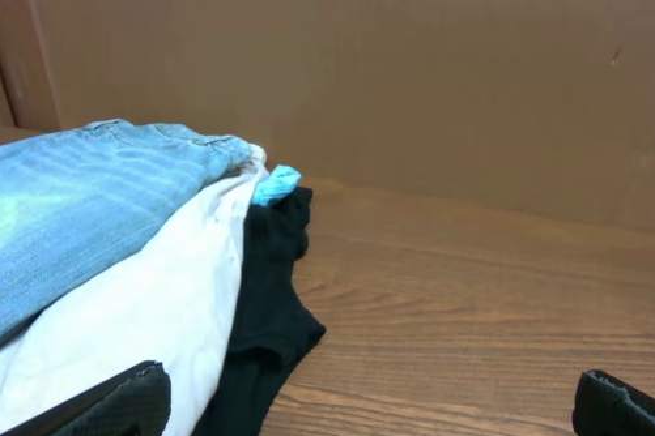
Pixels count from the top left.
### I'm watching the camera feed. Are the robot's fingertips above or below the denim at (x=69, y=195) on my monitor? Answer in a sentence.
The robot's fingertips appear below the denim at (x=69, y=195) in the 2D image.

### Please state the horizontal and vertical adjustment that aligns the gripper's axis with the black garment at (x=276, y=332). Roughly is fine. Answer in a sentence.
The in-plane displacement from the gripper axis to the black garment at (x=276, y=332) amounts to 7 centimeters to the left and 13 centimeters down.

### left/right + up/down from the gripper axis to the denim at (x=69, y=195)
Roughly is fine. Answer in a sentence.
Aligning the claw with the denim at (x=69, y=195) in gripper coordinates takes 25 centimeters to the left and 5 centimeters down.

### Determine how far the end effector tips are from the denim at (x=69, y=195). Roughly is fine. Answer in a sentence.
The gap from the gripper tips to the denim at (x=69, y=195) is around 36 centimeters.

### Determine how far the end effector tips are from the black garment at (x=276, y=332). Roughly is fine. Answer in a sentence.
The gap from the gripper tips to the black garment at (x=276, y=332) is around 23 centimeters.

